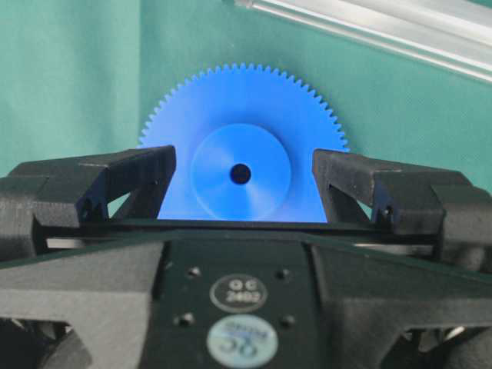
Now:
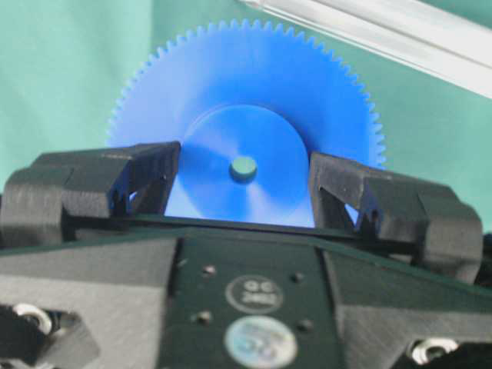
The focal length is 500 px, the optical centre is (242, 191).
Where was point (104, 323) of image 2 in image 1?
moved
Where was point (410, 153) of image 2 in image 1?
[415, 159]
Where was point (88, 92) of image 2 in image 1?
[72, 85]
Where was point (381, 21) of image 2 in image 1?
[382, 12]
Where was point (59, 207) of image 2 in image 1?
moved
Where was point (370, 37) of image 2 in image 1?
[371, 30]
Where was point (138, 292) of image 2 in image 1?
moved
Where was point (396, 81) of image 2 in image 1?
[399, 81]
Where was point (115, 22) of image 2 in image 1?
[105, 12]
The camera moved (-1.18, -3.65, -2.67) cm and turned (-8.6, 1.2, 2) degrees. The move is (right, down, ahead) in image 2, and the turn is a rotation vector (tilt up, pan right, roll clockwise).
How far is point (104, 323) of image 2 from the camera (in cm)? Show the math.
Same point in image 1: it moved, so can't triangulate
Estimated depth ≈ 8.6 cm
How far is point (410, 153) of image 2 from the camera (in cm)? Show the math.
Same point in image 1: (415, 159)
Lens distortion: small
Without the rotation = (415, 159) rotated by (8.6, -1.2, -2) degrees = (404, 77)
Disparity in y = 77 - 153 = -76 px
Pixels from centre = 77 - 191 = -114 px
Depth = (focal length × move down - pixels from centre × move ahead) / disparity = (500 × (-3.65) - (-114) × (-2.67)) / (-76) = (-1825 - 304.38) / (-76) = -2129.38 / (-76) = 28.0 cm
